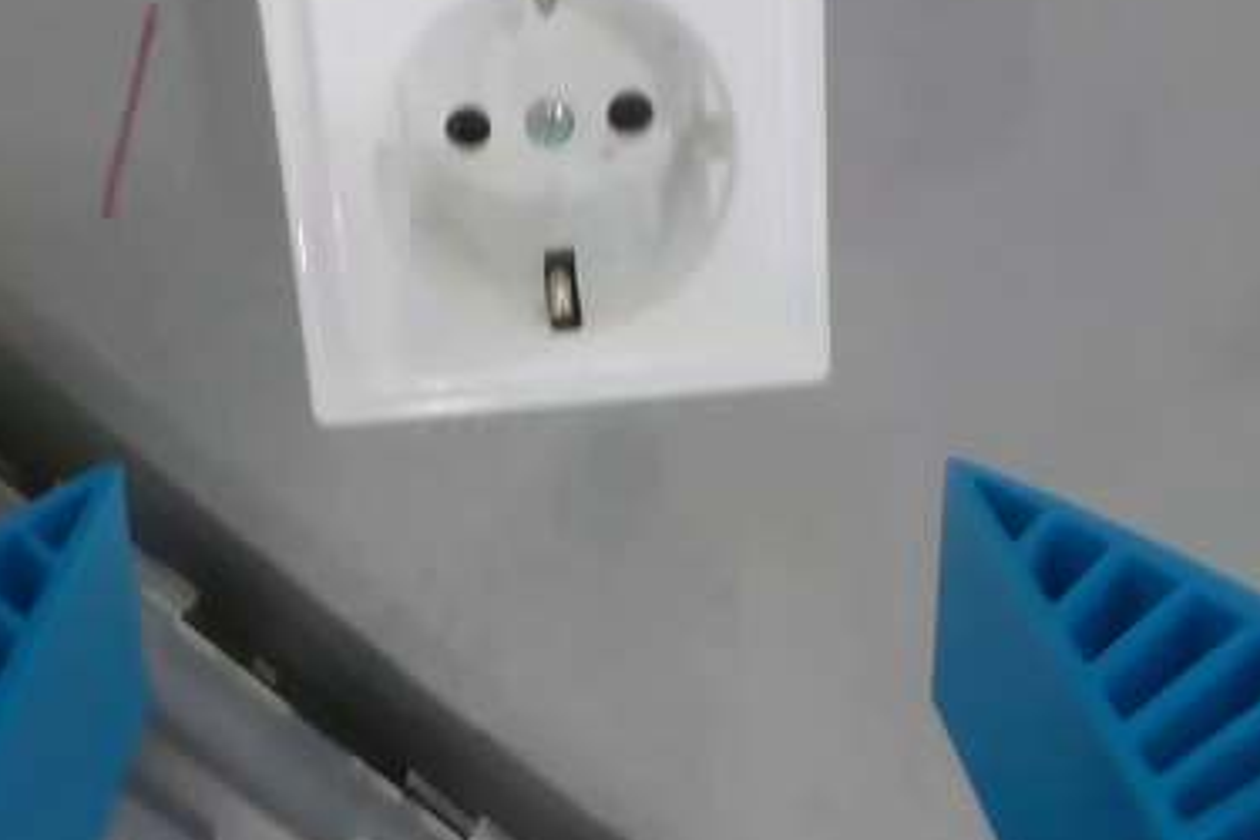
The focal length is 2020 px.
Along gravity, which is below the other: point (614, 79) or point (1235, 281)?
It's point (1235, 281).
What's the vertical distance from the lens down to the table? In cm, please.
The camera is at 26.6 cm.
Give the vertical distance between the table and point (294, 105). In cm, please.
It's 4.7 cm up.
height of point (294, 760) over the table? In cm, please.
Its height is 1.7 cm.
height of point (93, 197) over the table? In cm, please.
It's 0.0 cm up.
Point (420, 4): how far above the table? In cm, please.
It's 4.7 cm up.
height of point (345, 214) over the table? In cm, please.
It's 4.7 cm up.
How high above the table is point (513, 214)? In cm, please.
It's 3.3 cm up.
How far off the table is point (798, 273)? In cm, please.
Its height is 4.8 cm.
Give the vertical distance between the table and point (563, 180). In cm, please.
It's 3.2 cm up.
